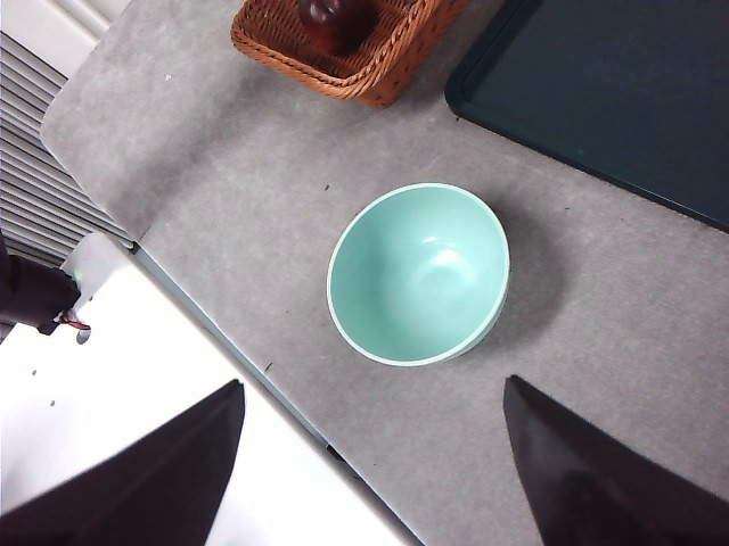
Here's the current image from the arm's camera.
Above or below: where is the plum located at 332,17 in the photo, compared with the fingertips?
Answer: Above.
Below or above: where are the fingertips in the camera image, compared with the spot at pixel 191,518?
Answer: Above.
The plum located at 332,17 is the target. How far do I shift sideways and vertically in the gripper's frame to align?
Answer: Left: 3.6 cm and up: 11.5 cm.
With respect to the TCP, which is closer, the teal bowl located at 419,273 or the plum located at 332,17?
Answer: The teal bowl.
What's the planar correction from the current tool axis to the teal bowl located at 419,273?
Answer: Right: 3.3 cm and down: 6.3 cm.
